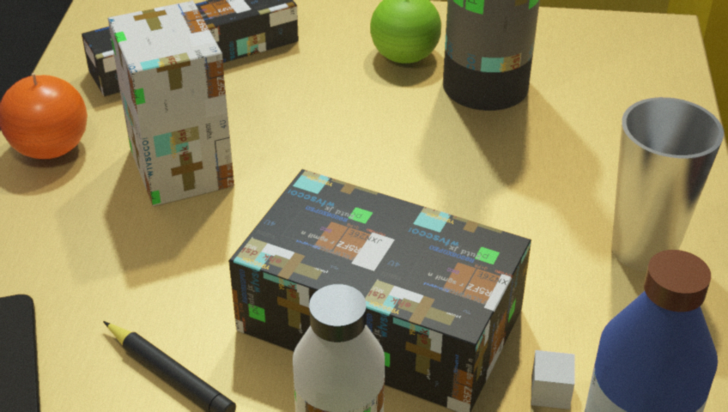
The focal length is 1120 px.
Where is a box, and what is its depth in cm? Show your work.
Pixel: (173, 101)
Edge pixels: (159, 8), (192, 196)
Size in pixels = sqrt((192 - 159)^2 + (196 - 8)^2) = 191 px
Actual size: about 14.5 cm
Depth = focal length * actual size / size in pixels = 1120 * 14.5 / 191 = 85.0 cm
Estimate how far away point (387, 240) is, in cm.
73.9
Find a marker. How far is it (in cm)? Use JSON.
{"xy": [172, 371], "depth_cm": 72.8}
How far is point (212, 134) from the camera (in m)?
0.845
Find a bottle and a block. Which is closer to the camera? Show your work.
Bottle: at (338, 356), depth: about 59.6 cm
Block: at (553, 379), depth: about 70.8 cm
Comparison: 59.6 < 70.8
Closer to the camera: bottle
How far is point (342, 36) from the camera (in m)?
1.047
